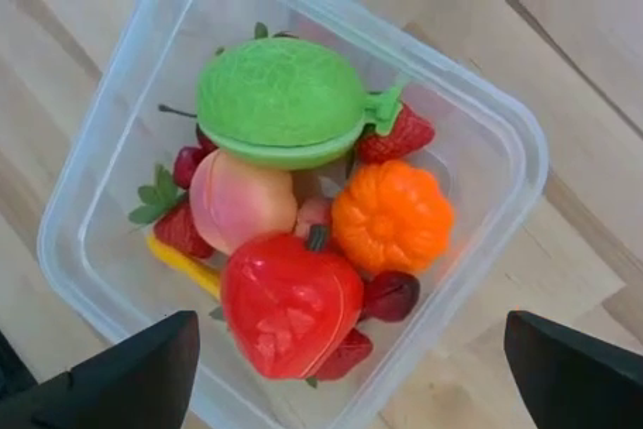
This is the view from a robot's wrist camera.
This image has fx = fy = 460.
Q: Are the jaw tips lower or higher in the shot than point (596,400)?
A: higher
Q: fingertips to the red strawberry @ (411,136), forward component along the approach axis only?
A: roughly 0.107 m
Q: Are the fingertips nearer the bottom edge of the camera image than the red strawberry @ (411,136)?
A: yes
